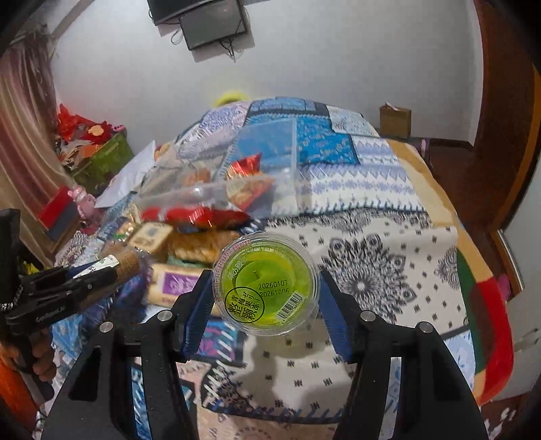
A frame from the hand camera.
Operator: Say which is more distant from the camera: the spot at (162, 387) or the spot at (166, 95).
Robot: spot at (166, 95)
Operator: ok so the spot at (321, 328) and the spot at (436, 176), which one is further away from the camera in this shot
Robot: spot at (436, 176)
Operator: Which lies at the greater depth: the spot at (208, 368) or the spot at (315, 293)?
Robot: spot at (208, 368)
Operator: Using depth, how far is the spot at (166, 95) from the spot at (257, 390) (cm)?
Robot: 166.4
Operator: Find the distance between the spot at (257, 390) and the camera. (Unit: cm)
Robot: 12.1
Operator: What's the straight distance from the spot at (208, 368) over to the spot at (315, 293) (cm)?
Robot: 12.0
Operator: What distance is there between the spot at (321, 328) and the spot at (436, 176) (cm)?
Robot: 140.7
